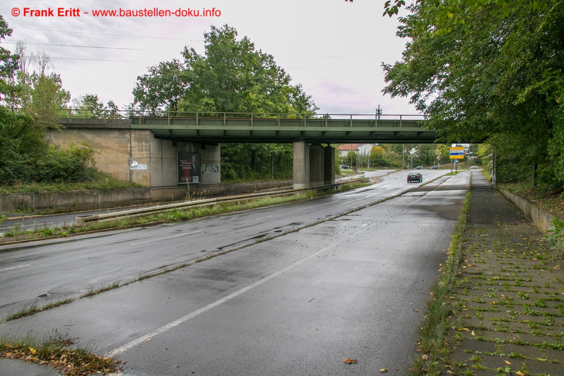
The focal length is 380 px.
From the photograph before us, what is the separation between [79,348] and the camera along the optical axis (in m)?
4.28

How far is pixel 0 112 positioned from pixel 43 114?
29.4 feet

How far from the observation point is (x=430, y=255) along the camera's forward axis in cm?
926

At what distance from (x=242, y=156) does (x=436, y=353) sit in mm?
49212

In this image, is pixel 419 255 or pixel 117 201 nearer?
pixel 419 255

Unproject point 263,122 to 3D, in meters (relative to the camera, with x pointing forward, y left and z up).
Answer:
(32.84, 1.60, 5.70)

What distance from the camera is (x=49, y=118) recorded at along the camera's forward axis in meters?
27.2

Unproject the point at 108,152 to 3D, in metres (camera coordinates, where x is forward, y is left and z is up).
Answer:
(30.36, 13.97, 2.86)

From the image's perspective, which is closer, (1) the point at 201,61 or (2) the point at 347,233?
(2) the point at 347,233

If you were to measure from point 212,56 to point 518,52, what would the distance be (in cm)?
3875

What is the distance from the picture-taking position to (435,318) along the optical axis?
15.9 feet

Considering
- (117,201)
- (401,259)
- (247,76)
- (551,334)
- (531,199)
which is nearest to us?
(551,334)

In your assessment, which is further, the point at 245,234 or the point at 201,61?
the point at 201,61

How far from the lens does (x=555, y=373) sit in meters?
3.49

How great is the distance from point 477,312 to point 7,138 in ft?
86.9

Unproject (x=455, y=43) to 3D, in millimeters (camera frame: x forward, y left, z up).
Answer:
(17812, -8224, 6824)

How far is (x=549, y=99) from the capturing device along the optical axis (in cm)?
1105

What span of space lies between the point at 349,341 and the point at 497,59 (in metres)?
11.3

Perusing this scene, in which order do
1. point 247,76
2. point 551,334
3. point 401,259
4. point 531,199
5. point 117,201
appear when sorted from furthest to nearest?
point 247,76 → point 117,201 → point 531,199 → point 401,259 → point 551,334

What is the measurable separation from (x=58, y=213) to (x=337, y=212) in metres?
16.9

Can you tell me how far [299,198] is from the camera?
3078 cm

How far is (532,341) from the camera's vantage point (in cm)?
416

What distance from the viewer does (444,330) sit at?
4480 mm
